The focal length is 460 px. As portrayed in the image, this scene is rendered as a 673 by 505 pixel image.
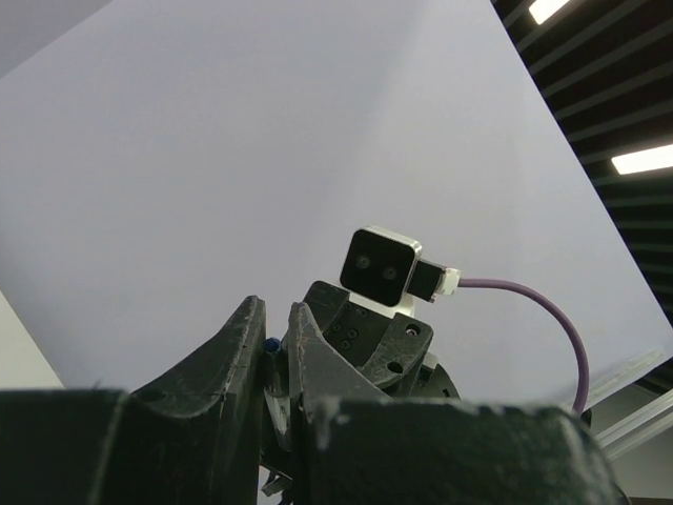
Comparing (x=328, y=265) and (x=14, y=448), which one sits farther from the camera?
(x=328, y=265)

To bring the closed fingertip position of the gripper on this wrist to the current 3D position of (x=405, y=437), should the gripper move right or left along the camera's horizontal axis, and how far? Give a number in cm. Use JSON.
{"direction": "right", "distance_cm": 2.4}

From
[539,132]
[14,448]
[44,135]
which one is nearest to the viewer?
[14,448]

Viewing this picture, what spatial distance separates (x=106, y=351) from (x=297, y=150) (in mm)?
458

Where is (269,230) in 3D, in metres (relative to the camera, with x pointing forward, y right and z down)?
(0.741, -0.110, -0.035)

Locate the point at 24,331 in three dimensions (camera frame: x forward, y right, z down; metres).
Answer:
(0.659, -0.485, 0.123)

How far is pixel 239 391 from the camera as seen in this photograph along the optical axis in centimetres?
7.5

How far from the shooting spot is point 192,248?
729 millimetres

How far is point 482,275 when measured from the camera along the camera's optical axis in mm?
779

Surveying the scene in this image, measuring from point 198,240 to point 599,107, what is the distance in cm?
240.8

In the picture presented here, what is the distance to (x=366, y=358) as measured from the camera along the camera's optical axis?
243mm

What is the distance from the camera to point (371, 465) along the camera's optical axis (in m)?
0.031

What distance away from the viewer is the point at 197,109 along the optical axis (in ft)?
2.378

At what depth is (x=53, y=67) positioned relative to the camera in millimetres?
700

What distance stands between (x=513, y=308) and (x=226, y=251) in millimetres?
494

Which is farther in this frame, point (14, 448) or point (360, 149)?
point (360, 149)

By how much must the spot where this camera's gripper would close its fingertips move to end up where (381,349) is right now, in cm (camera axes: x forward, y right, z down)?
(8.5, 4.2, 3.0)

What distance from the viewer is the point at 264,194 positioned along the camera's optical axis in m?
0.739

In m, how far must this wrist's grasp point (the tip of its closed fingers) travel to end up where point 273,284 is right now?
0.603

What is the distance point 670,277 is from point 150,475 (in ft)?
10.322

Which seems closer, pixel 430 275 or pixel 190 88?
pixel 430 275

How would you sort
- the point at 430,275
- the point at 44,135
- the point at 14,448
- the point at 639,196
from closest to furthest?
the point at 14,448 < the point at 430,275 < the point at 44,135 < the point at 639,196

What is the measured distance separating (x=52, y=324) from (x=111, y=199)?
0.759 feet

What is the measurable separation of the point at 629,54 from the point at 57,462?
261.6 cm

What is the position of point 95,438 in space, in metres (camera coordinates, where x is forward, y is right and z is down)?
(0.031, -0.017, 0.013)

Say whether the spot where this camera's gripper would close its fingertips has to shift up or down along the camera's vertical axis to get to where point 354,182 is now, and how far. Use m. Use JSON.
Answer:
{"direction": "up", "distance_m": 0.133}

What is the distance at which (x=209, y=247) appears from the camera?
0.732 meters
